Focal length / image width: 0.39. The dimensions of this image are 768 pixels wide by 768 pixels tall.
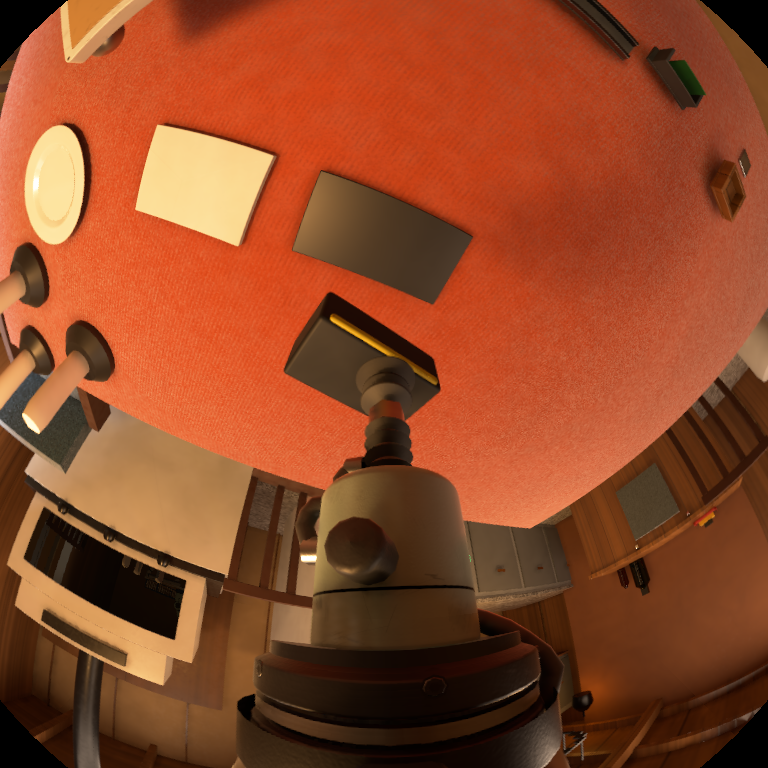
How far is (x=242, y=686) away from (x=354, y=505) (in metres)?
3.568

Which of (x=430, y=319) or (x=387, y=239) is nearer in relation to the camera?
(x=387, y=239)

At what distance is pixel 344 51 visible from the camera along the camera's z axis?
216 millimetres

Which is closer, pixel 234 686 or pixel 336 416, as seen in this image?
pixel 336 416

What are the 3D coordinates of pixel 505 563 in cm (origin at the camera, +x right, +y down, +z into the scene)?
(121.4, 179.4, 245.5)

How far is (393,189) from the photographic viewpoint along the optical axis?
36.0 cm

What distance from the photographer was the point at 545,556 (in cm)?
277.7

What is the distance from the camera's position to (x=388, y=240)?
0.400 metres

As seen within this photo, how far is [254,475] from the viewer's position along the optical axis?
1.315 m

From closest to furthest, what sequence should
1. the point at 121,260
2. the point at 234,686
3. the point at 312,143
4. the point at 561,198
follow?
the point at 312,143 → the point at 561,198 → the point at 121,260 → the point at 234,686

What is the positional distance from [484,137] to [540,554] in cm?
378.2

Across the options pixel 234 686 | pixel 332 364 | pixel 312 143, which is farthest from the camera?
pixel 234 686

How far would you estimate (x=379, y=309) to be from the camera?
487mm

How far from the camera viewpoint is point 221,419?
2.151ft

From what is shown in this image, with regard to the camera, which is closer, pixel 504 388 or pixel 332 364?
pixel 332 364

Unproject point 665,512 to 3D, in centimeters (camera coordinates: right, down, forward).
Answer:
(247.0, 112.7, 162.3)

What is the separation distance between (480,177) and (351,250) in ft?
0.725

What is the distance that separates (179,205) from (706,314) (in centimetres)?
120.2

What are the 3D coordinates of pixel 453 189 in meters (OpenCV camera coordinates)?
(0.099, -0.278, 0.358)

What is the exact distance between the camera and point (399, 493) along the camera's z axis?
6.4cm

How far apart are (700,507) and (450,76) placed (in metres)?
3.170

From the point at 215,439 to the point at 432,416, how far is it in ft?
1.858

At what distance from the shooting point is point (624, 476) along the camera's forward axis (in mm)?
2214
